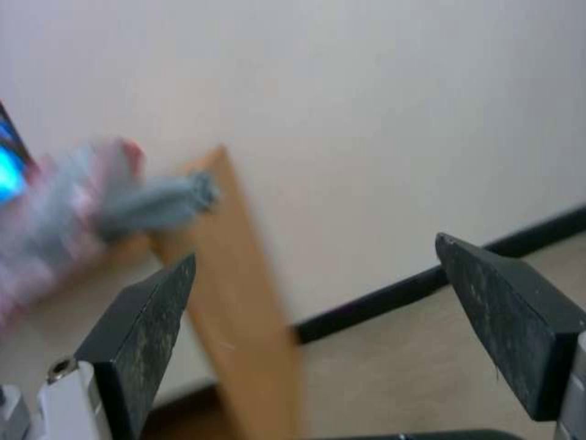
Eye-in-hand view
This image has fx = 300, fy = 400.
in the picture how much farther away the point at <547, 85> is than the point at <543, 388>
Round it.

Approx. 63 centimeters.

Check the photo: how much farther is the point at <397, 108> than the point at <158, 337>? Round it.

Approx. 60 centimeters.

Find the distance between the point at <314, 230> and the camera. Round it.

Approx. 77 centimeters.

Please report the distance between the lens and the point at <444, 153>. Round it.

Approx. 73 centimeters.

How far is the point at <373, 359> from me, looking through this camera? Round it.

Approx. 71 centimeters.

